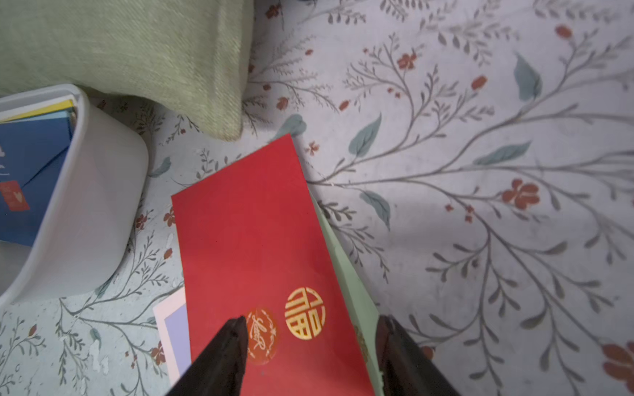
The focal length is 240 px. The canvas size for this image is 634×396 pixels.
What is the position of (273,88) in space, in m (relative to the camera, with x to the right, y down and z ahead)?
(-0.038, -0.087, 0.206)

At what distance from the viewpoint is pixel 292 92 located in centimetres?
19.8

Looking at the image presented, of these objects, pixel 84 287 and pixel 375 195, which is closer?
pixel 375 195

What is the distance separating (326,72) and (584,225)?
6.95 inches

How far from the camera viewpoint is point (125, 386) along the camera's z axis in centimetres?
17.8

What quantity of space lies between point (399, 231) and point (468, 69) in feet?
0.354

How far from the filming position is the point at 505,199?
0.440 ft

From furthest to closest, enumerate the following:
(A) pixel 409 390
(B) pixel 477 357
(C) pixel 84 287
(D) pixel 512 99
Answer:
(C) pixel 84 287 > (D) pixel 512 99 > (B) pixel 477 357 > (A) pixel 409 390

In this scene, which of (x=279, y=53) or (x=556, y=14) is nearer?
(x=556, y=14)

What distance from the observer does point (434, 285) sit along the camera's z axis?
134mm

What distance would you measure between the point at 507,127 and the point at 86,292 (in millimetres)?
331

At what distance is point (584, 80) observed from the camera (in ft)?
0.449

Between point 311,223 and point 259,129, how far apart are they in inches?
3.60

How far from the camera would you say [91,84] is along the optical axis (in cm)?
17.6

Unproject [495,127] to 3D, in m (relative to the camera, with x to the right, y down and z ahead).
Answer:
(0.104, -0.039, 0.145)

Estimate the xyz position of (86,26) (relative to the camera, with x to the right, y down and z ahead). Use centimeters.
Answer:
(-13.5, -9.4, 13.7)

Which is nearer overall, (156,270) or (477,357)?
(477,357)

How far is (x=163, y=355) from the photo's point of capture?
0.573ft

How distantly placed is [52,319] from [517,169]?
38.4 cm

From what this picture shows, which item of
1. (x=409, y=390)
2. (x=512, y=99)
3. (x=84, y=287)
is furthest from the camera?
(x=84, y=287)

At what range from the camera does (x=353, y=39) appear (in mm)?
193

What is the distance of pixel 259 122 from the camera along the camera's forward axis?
20.1 centimetres

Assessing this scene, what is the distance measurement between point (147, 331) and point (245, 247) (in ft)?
0.342
